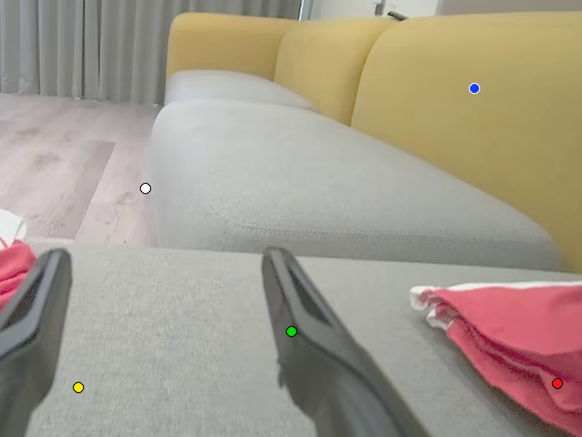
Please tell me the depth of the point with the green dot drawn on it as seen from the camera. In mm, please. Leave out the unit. 85
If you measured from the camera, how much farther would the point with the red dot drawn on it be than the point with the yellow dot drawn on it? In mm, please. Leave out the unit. 38
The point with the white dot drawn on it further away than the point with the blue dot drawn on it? Yes.
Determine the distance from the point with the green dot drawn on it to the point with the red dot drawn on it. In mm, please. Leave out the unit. 250
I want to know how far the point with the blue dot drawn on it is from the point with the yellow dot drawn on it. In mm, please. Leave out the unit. 1108
